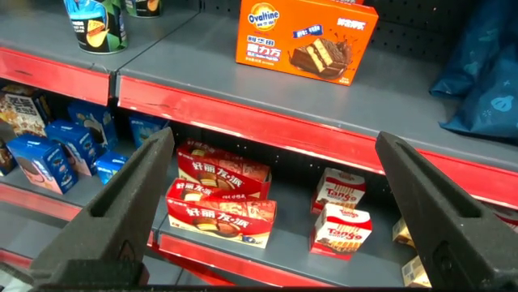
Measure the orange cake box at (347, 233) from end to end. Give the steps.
True span ≈ 11.2 cm
Opposite edges: (315, 226), (365, 238)
Span in pixels = √((365 - 315)² + (238 - 226)²) = 51 px
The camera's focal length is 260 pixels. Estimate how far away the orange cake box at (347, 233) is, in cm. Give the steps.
Distance from the camera = focal length × true span / span in pixels = 260 × 11.2 / 51 = 57.1 cm
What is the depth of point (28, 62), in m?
0.342
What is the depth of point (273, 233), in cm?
64.7
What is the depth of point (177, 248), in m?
0.622
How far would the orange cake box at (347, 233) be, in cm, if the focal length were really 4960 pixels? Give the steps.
Distance from the camera = focal length × true span / span in pixels = 4960 × 11.2 / 51 = 1089.3 cm
